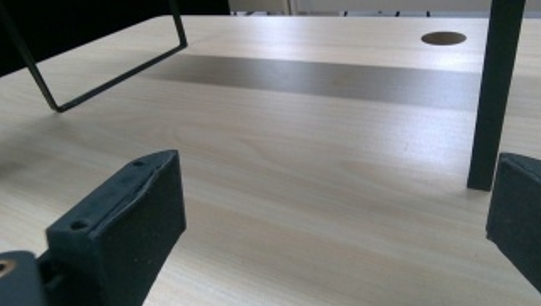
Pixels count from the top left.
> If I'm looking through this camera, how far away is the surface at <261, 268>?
15.0 cm.
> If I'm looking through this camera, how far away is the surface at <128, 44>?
46.3 cm.
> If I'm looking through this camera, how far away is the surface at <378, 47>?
34.0 cm.
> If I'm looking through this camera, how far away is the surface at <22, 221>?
20.6 cm.
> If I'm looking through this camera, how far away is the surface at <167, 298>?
14.6 cm.
